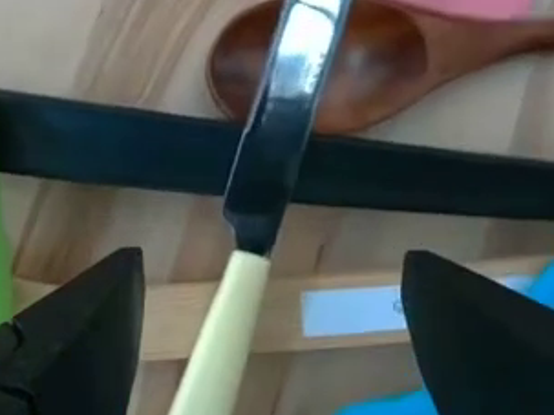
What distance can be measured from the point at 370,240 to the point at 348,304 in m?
0.021

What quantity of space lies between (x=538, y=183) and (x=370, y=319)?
5.8 centimetres

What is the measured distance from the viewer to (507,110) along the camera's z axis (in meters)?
0.183

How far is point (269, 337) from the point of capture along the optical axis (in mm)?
165

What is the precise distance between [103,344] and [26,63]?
11.3 cm

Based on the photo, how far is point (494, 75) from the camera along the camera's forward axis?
181 mm

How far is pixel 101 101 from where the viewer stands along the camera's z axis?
6.53 inches

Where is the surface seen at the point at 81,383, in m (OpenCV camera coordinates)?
(-0.024, 0.022, 0.073)

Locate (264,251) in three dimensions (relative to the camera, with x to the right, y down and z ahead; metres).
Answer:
(-0.004, 0.011, 0.150)

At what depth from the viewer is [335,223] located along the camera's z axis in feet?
0.577

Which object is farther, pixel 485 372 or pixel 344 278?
pixel 344 278

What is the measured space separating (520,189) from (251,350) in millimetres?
84

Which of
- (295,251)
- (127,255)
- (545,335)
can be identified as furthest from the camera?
(295,251)

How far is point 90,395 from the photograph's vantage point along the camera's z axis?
0.076 m

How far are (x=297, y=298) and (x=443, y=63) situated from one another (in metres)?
0.080

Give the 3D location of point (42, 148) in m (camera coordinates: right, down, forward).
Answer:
(-0.059, -0.015, 0.143)

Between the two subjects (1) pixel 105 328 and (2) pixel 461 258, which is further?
(2) pixel 461 258

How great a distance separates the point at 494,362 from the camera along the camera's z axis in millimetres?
82

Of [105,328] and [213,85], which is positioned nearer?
[105,328]

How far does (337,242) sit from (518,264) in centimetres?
5.0

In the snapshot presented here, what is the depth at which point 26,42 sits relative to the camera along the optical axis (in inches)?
6.37

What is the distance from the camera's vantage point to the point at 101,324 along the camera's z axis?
79 millimetres

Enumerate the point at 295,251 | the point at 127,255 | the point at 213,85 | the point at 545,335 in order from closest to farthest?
1. the point at 545,335
2. the point at 127,255
3. the point at 213,85
4. the point at 295,251
